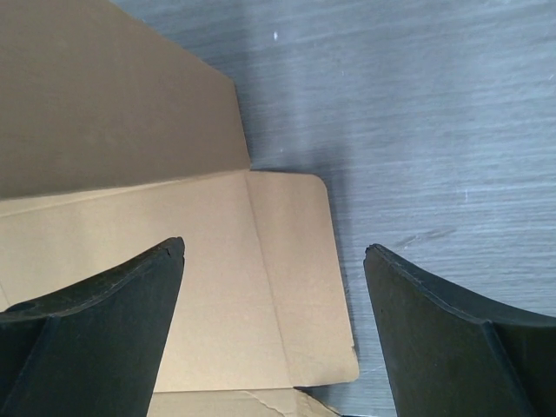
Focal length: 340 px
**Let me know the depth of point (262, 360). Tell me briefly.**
Maybe 27.5cm.

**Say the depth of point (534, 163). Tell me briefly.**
The camera is 20.6cm from point (534, 163).

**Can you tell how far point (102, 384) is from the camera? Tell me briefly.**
Maybe 8.3cm.

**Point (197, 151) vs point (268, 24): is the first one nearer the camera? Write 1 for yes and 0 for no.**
1

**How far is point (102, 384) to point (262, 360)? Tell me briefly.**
roughly 21.0cm

